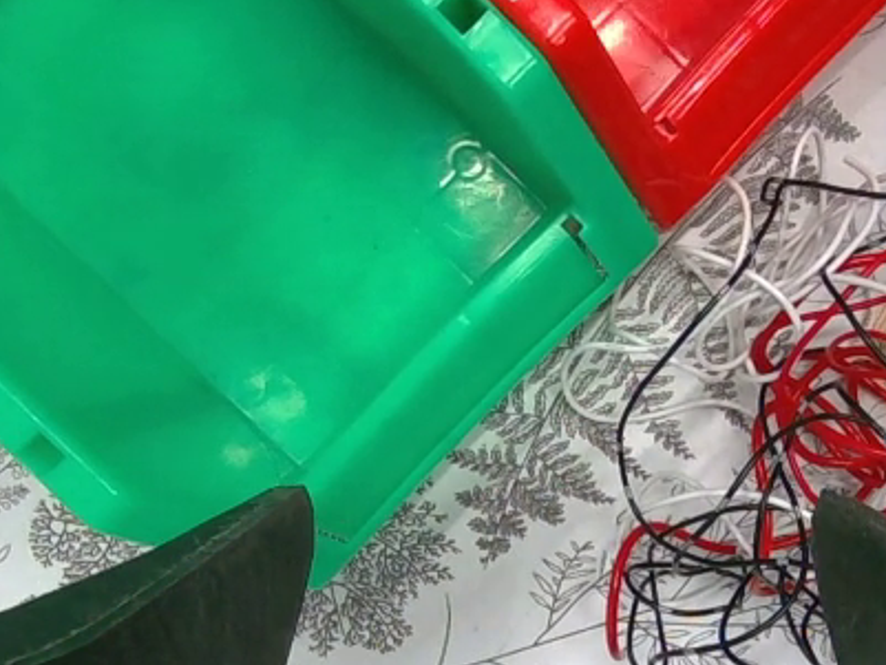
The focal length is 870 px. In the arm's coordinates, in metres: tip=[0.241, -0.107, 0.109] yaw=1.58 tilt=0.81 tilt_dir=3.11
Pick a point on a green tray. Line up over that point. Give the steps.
Green tray: at (246, 206)
Where the gripper would land: (552, 450)
Gap right in the image ~ -0.082 m
Gap up in the image ~ 0.065 m
Image right, in the arm's axes = (cos(yaw), sin(yaw)) = (cos(1.58), sin(1.58)) = (-0.009, 1.000)
Image up, in the arm's axes = (-sin(yaw), cos(yaw)) = (-1.000, -0.009)
Move = gap right * image right + gap up * image up = -0.082 * (-0.009, 1.000) + 0.065 * (-1.000, -0.009) = (-0.064, -0.083) m
Goal = tip + move = (0.241, -0.107) + (-0.064, -0.083) = (0.177, -0.190) m
Distance to move = sqrt((-0.064)**2 + (-0.083)**2) = 0.105 m
Lined up before moving (within 0.02 m)? 0.105 >= 0.02, so no
